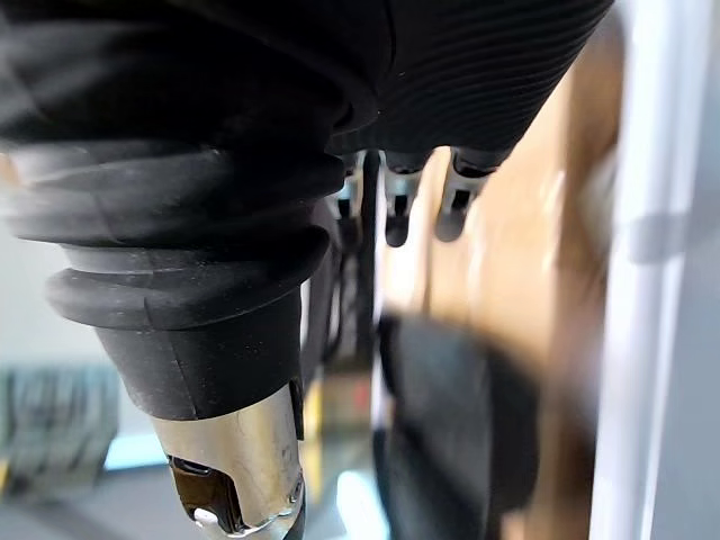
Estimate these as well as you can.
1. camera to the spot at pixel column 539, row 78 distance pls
It's about 6.7 centimeters away.
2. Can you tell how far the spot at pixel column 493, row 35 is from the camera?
Somewhere near 5.5 centimeters.
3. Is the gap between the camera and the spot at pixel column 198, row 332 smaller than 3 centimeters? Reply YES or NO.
NO
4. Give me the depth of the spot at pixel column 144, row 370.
Roughly 6.7 centimeters.
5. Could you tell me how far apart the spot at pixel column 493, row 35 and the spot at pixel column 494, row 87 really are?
1.4 centimeters
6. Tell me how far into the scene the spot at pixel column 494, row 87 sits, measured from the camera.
The spot at pixel column 494, row 87 sits about 6.8 centimeters away.
